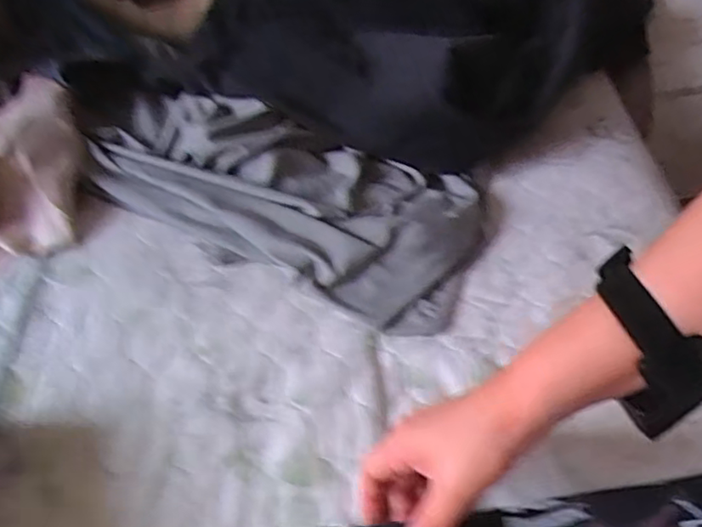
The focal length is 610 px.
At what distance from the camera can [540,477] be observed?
0.441 meters

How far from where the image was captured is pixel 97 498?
0.414m

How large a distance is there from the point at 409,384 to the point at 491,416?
13.8 cm

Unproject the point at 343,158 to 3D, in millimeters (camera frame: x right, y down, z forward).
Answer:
(-7, -100, 586)

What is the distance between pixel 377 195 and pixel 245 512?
0.953 feet

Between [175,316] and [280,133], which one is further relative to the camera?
[280,133]

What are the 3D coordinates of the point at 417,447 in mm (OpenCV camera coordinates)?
(40, 110, 368)

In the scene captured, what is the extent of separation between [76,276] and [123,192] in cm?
9.5

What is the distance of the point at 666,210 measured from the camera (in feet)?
1.894

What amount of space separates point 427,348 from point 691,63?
1.845ft

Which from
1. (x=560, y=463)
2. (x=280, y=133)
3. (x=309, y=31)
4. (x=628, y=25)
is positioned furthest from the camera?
(x=628, y=25)

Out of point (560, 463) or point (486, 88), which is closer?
point (560, 463)

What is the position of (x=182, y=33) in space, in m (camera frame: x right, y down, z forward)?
(-0.190, -0.259, 0.691)

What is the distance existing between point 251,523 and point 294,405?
0.287 feet

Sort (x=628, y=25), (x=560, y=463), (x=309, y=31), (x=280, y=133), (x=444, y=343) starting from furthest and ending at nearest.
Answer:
(x=628, y=25) → (x=309, y=31) → (x=280, y=133) → (x=444, y=343) → (x=560, y=463)

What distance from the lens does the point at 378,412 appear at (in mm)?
455

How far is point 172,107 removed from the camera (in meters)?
0.617

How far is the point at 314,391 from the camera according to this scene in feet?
1.523

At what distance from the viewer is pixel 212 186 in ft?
1.820

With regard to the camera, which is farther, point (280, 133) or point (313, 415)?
point (280, 133)

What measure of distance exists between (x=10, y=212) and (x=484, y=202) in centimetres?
43.0

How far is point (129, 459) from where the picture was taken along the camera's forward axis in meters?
0.431

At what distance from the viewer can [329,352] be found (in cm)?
48.5
